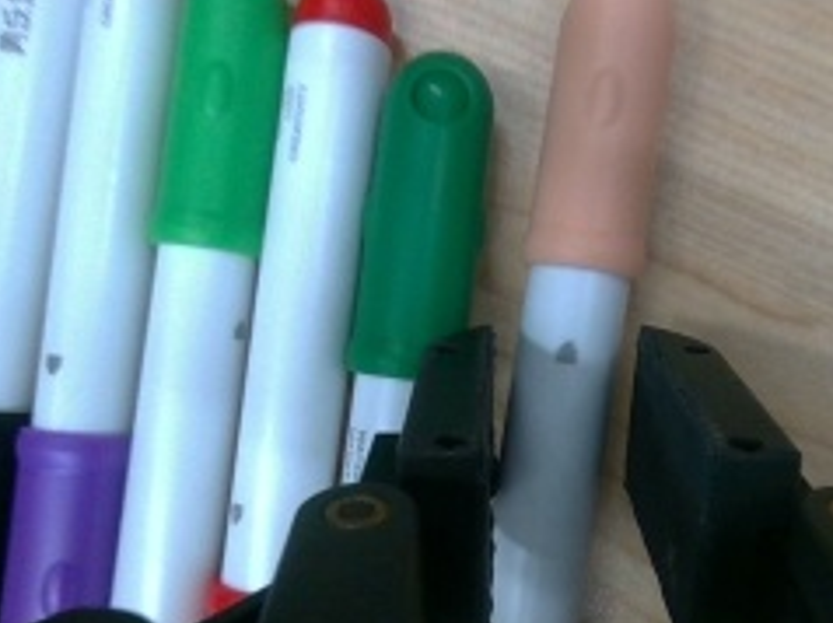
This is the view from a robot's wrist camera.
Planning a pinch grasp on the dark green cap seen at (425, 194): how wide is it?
1.7cm

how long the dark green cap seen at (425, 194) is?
4.6cm

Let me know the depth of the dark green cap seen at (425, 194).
10.6cm

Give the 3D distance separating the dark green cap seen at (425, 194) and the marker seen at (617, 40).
3.3cm

